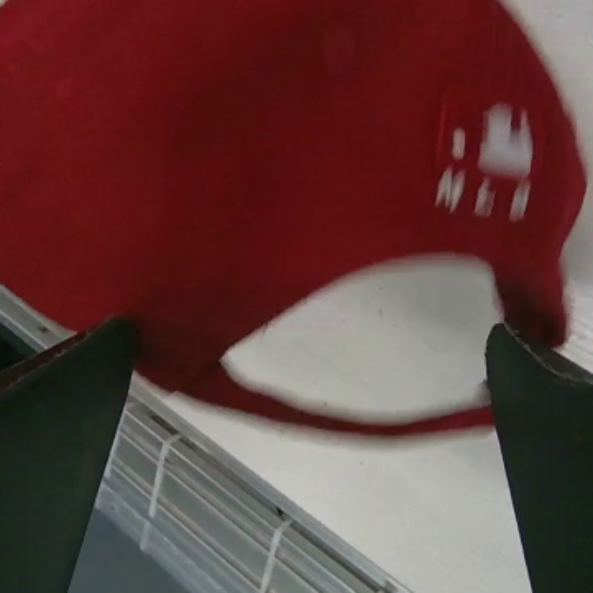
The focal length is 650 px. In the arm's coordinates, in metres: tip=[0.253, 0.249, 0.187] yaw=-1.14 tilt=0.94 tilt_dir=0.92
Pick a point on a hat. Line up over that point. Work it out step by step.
Hat: pixel (262, 92)
Going straight down, the gripper lands at: (522, 275)
Error right in the picture ≈ -0.007 m
Error up in the picture ≈ 0.055 m
Picture right, in the arm's axes = (cos(yaw), sin(yaw)) = (cos(-1.14), sin(-1.14)) = (0.418, -0.909)
Picture up, in the arm's axes = (-sin(yaw), cos(yaw)) = (0.909, 0.418)
Move = error right × picture right + error up × picture up = -0.007 × (0.418, -0.909) + 0.055 × (0.909, 0.418) = (0.047, 0.029) m
Goal = tip + move = (0.253, 0.249) + (0.047, 0.029) = (0.300, 0.278) m
Distance to move = √(0.047² + 0.029²) = 0.055 m
Lined up before the move (within 0.02 m)? 0.055 ≥ 0.02, so no
